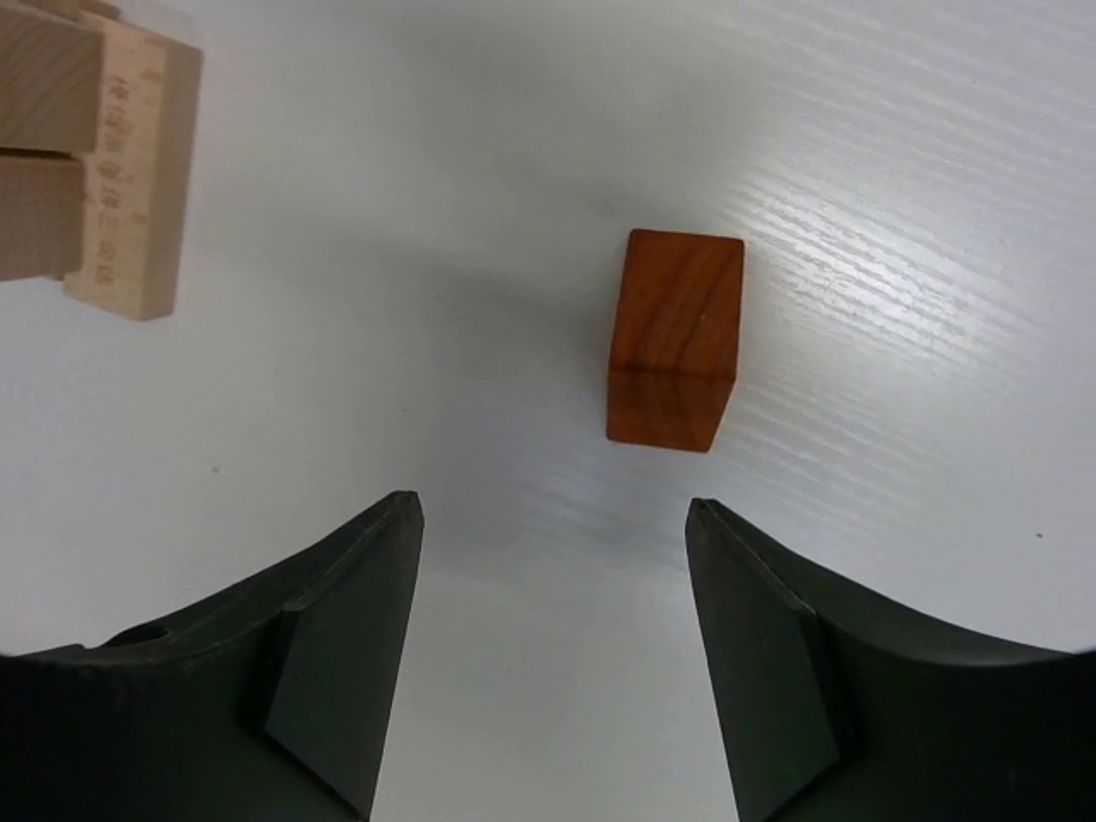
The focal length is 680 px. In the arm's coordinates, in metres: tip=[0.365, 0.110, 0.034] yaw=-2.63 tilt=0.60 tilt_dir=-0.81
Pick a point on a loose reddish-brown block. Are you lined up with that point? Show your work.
Loose reddish-brown block: at (677, 339)
Going straight down, the gripper lands at: (577, 449)
Offset right in the picture ≈ 0.027 m
Offset up in the picture ≈ 0.035 m
Picture right, in the arm's axes = (cos(yaw), sin(yaw)) = (cos(-2.63), sin(-2.63)) = (-0.872, -0.490)
Picture up, in the arm's axes = (-sin(yaw), cos(yaw)) = (0.490, -0.872)
Move = offset right × picture right + offset up × picture up = 0.027 × (-0.872, -0.490) + 0.035 × (0.490, -0.872) = (-0.006, -0.044) m
Target = tip + move = (0.365, 0.110) + (-0.006, -0.044) = (0.359, 0.066) m
Distance to move = √((-0.006)² + (-0.044)²) = 0.044 m
Lined up (within 0.02 m)? 0.044 ≥ 0.02, so no
